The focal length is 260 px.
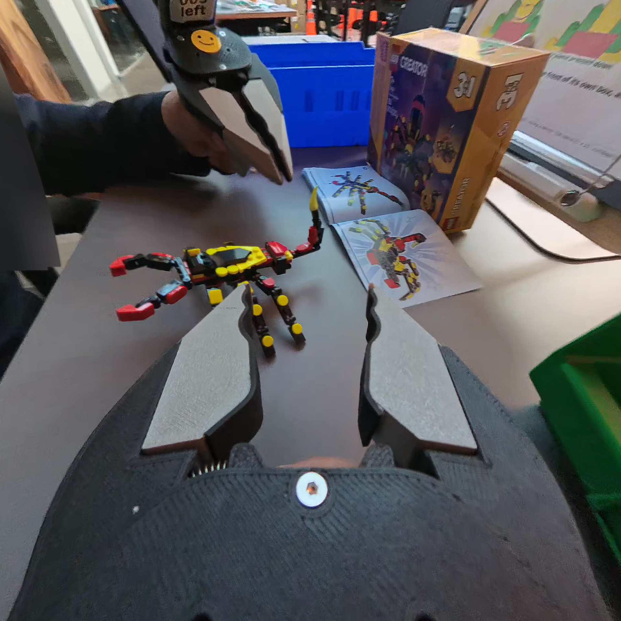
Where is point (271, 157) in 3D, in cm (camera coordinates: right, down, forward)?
(-3.4, -13.5, 23.0)

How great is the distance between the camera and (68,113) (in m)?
0.314

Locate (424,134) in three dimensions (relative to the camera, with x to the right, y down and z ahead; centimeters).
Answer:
(11.1, -17.3, 25.5)

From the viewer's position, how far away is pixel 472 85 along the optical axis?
191 millimetres

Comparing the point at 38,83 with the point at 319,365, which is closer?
the point at 319,365

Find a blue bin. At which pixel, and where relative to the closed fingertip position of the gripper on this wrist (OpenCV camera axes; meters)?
(322, 94), offset (0.018, -0.299, 0.224)

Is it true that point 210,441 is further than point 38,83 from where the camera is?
No

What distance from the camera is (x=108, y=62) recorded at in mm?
3777

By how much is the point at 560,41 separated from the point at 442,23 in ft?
4.168

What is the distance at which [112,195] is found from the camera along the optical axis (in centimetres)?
34.9

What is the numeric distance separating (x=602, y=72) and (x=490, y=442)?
1.032 ft

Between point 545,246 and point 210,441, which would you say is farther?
point 545,246

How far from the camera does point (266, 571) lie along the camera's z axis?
40 mm

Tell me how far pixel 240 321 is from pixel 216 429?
0.046 metres

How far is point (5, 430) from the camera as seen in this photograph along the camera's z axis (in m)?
0.168

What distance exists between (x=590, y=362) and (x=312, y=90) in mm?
439

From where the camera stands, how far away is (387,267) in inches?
9.89

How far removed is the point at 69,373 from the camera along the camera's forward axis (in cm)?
19.2
